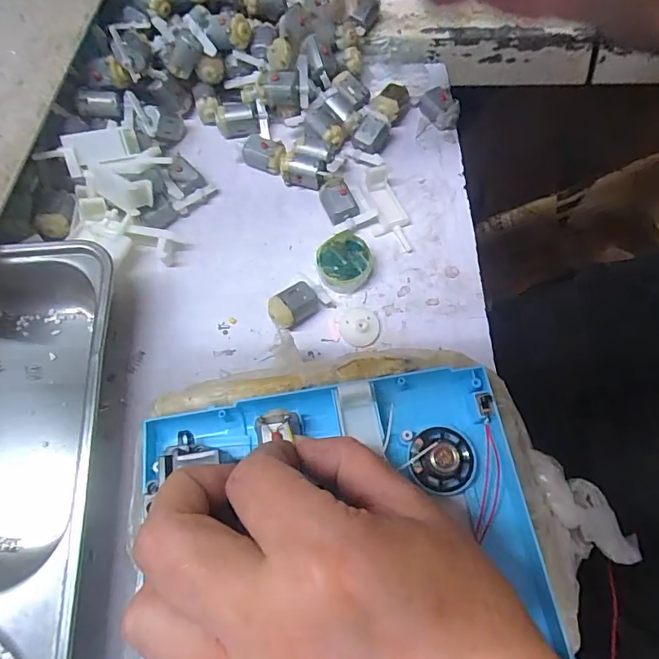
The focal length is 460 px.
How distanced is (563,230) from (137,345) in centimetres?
59.7

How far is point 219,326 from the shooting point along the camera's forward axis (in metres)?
0.276

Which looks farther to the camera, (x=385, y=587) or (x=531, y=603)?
(x=531, y=603)

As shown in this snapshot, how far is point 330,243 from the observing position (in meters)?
0.282

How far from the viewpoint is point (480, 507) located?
0.206 m

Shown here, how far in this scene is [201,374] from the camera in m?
0.268

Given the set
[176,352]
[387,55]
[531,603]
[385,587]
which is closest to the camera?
[385,587]

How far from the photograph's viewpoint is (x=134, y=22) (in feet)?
1.047

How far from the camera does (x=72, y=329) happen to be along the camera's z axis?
27.1 centimetres

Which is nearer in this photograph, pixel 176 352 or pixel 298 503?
pixel 298 503

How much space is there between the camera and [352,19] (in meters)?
0.339

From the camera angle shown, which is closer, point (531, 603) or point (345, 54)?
point (531, 603)

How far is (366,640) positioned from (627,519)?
11.40 inches

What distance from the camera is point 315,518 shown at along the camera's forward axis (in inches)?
5.23

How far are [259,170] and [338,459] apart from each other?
21.8 centimetres

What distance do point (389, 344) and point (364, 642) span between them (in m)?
0.170

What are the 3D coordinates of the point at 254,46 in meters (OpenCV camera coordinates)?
(-0.051, -0.190, 0.311)

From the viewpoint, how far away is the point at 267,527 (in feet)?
0.451

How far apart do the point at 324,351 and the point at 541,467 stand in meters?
0.127

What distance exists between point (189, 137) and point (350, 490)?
0.897 feet

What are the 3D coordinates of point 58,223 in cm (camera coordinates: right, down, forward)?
(-16.8, -6.5, 28.7)

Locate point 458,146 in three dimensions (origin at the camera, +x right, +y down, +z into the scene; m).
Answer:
(0.091, -0.129, 0.325)

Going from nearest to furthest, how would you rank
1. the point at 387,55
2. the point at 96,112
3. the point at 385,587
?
1. the point at 385,587
2. the point at 96,112
3. the point at 387,55
